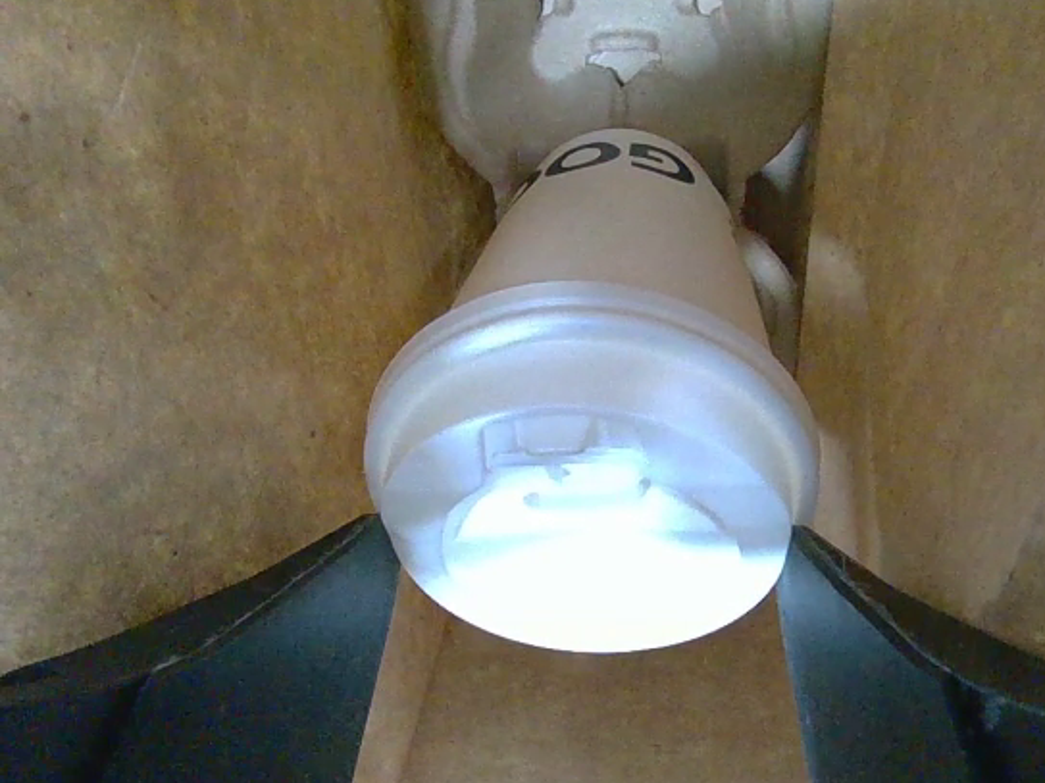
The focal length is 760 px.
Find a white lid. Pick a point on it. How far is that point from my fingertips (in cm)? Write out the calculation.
Where the fingertips would meet: pixel (586, 536), depth: about 14.9 cm
White lid: pixel (591, 454), depth: about 11.7 cm
Ahead = object depth - fingertip depth = 11.7 - 14.9 = -3.2 cm
Right of the fingertips: about 0.2 cm
Down from the fingertips: about -1.6 cm
Total distance = sqrt(ahead^2 + right^2 + down^2) = sqrt((-3.2)^2 + 0.2^2 + (-1.6)^2) = 3.6 cm
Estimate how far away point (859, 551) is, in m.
0.163
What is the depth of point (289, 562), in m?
0.115
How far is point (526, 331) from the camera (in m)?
0.118
